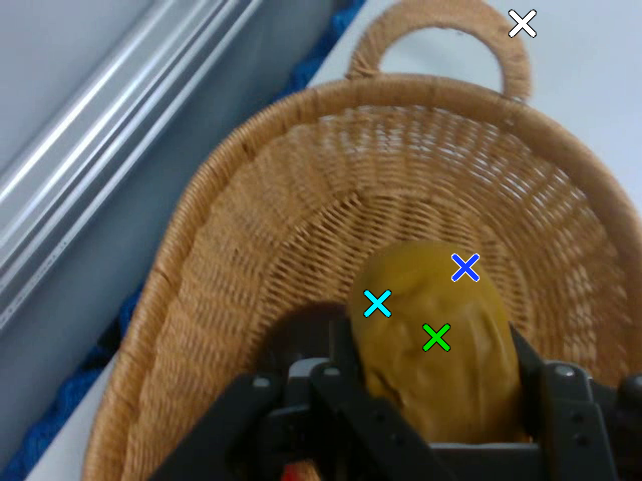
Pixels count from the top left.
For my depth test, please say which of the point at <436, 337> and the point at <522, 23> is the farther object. the point at <522, 23>
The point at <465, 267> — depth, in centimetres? 16.0 cm
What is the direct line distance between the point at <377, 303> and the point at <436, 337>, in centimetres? 1.7 cm
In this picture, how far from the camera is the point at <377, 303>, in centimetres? 15.1 cm
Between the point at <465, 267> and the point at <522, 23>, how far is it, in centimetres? 38.6 cm
